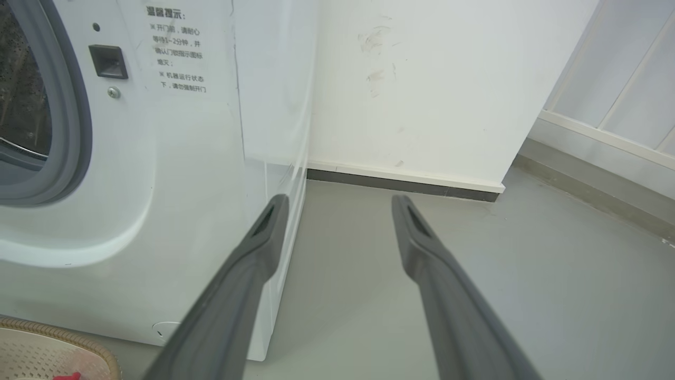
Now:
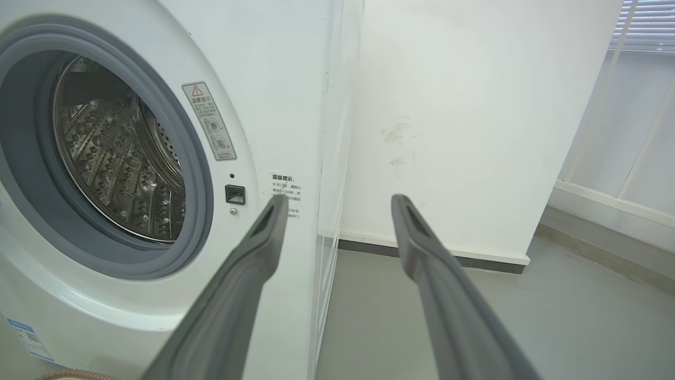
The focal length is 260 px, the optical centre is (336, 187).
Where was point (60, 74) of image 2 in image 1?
out of view
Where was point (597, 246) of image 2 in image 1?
[570, 176]
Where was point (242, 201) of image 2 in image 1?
[123, 74]
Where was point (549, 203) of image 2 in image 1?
[530, 134]
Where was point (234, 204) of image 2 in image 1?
[111, 79]
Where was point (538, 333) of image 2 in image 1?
[507, 257]
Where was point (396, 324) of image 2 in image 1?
[367, 252]
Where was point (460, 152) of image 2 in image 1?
[446, 65]
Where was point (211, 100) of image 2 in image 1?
out of view
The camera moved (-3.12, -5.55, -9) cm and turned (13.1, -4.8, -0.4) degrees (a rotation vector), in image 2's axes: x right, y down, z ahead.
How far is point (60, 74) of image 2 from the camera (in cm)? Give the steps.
In image 1: out of view, so can't triangulate
Depth ≈ 35.4 cm
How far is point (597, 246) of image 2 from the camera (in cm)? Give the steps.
In image 1: (570, 176)
Lens distortion: too large to triangulate
Depth ≈ 105.7 cm
